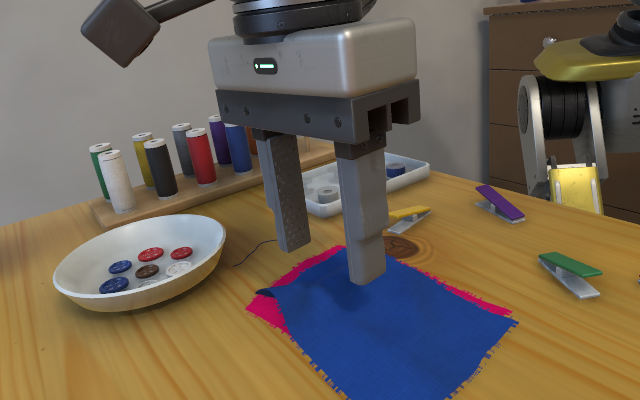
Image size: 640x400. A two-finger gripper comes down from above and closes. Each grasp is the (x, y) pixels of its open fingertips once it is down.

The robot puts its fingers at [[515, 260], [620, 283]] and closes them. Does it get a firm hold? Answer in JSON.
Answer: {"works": false, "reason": "slips"}

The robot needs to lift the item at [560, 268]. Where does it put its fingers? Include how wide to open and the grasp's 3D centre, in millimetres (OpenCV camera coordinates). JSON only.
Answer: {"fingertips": [[518, 279], [610, 263]], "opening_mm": 57, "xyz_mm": [145, 42, 284]}

